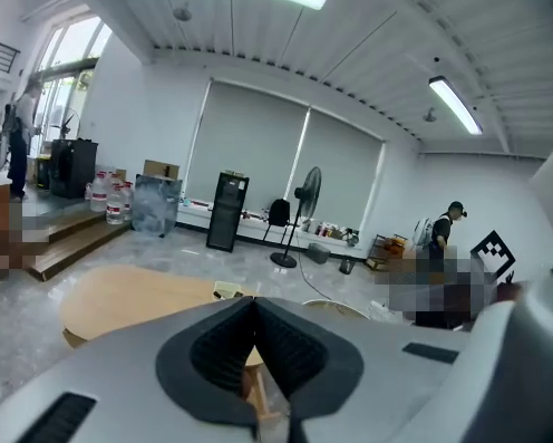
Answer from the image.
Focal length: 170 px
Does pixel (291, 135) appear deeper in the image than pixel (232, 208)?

yes

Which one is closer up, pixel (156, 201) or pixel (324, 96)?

pixel (156, 201)

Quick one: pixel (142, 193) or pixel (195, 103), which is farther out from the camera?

pixel (195, 103)

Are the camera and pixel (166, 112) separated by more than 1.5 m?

yes

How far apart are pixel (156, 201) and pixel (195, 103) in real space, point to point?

roughly 1.70 m

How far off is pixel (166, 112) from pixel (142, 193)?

roughly 1.43 m

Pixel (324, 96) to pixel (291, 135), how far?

roughly 0.93 m

